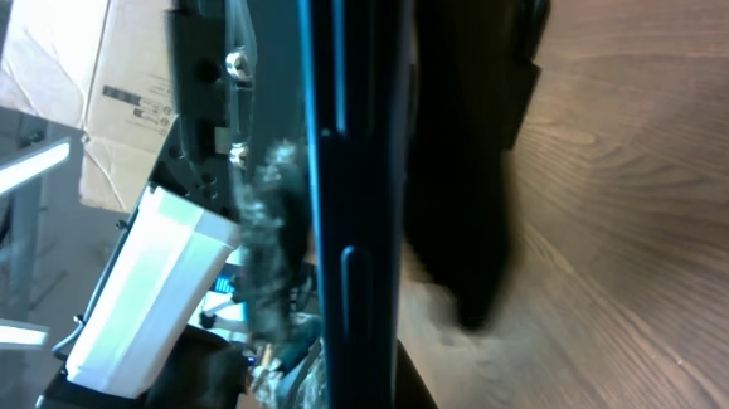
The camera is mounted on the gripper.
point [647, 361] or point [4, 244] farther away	point [4, 244]
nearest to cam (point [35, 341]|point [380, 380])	point [380, 380]
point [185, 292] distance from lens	9.5 inches
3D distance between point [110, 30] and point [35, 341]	169.9 inches
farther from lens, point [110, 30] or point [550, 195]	point [110, 30]
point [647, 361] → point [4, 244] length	186.7 inches
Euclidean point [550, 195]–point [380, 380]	18.2 inches
